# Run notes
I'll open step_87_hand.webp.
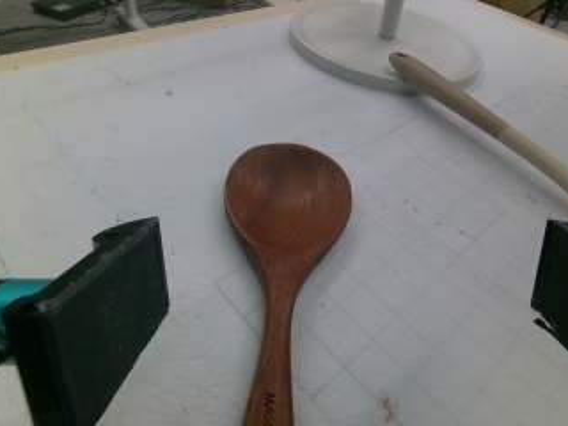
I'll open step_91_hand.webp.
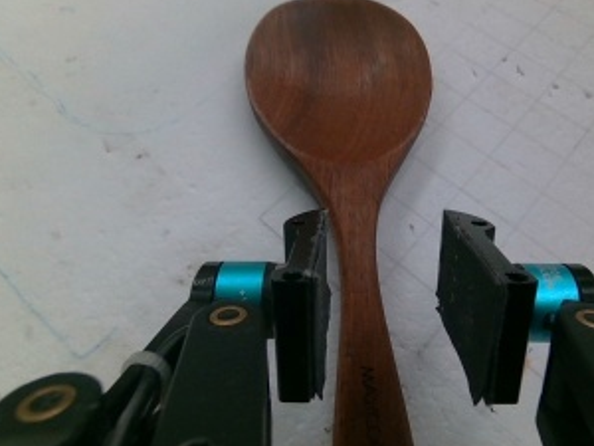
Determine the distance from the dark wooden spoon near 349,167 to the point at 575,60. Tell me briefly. Roughly 12.5 centimeters.
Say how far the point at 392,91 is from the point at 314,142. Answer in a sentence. It comes to 4.0 centimeters.
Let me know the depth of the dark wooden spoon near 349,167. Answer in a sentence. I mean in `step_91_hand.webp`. That's 14.8 centimeters.
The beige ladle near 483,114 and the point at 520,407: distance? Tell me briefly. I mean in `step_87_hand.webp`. Straight line: 20.8 centimeters.
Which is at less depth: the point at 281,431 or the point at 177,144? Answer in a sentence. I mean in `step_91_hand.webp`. I'd say the point at 281,431.
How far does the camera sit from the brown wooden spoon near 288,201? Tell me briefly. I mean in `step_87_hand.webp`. Roughly 23.0 centimeters.
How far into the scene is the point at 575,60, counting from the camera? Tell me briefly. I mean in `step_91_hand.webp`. Roughly 18.2 centimeters from the viewpoint.
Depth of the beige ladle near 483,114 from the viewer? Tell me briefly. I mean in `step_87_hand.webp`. Estimated at 28.3 centimeters.
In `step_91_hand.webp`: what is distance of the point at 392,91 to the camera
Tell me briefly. 16.8 centimeters or so.
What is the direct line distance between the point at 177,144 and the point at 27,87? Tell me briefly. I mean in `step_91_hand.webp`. Roughly 7.4 centimeters.
